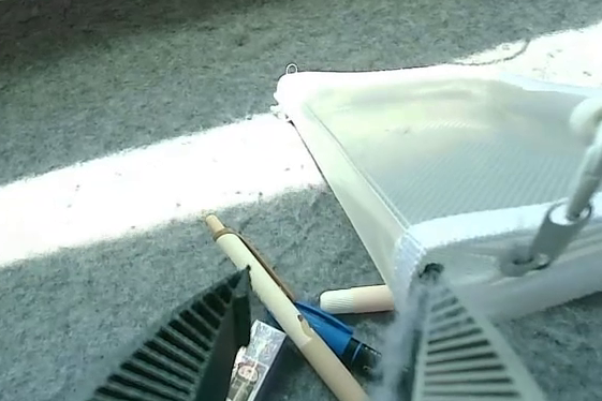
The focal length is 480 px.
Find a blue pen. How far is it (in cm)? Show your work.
Pixel: (358, 357)
Endpoints: (296, 301), (378, 373)
Span in pixels = sqrt((378 - 296)**2 + (373 - 301)**2) = 109 px
Real span ~ 4.9 cm
Depth = focal length * real span / span in pixels = 480 * 4.9 / 109 = 21.6 cm
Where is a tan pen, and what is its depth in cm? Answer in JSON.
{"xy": [333, 372], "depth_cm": 20.7}
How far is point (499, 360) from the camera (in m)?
0.09
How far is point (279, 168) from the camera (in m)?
0.29
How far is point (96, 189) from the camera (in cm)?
29.5
